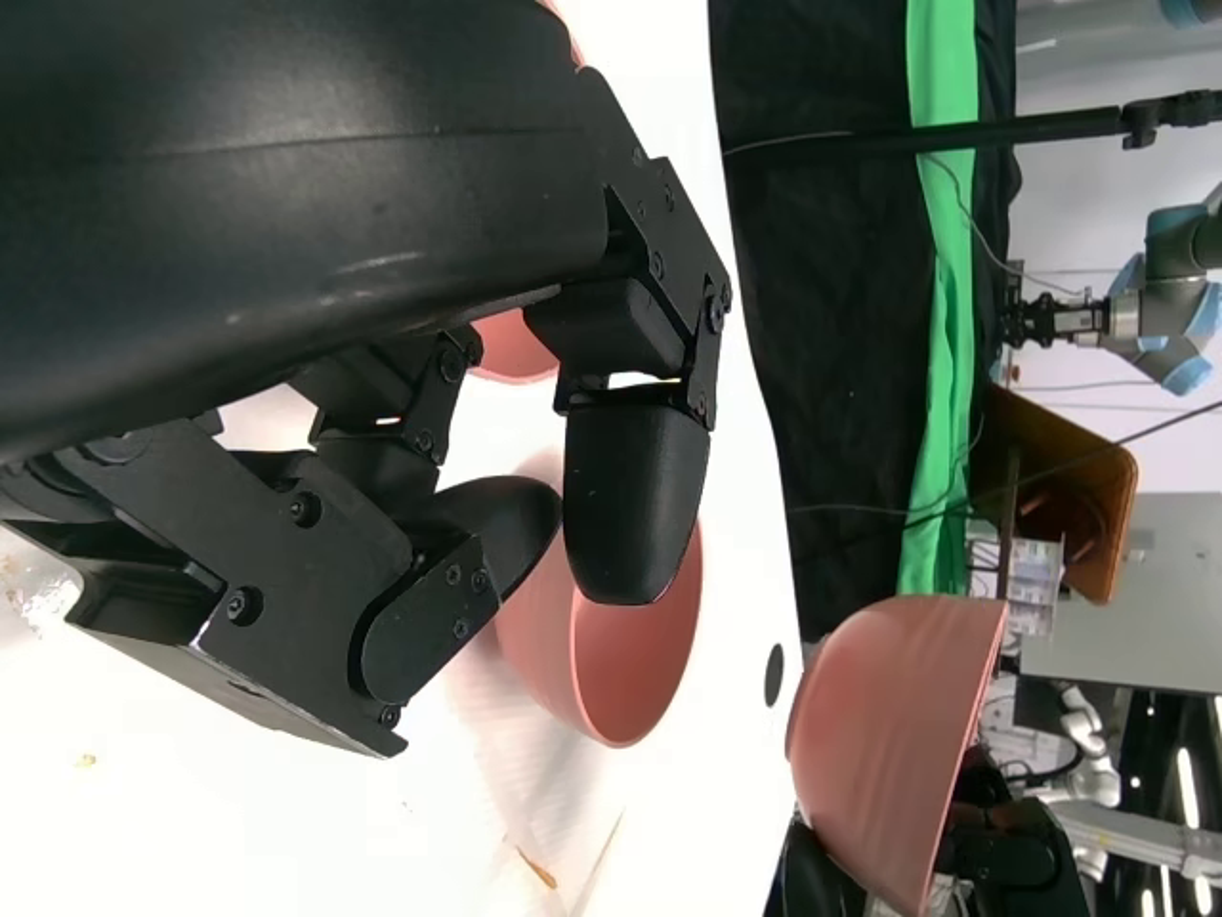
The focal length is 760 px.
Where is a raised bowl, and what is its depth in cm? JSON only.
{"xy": [898, 736], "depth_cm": 23.6}
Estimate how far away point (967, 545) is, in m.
1.19
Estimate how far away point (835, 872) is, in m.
0.27
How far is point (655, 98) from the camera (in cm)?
43.0
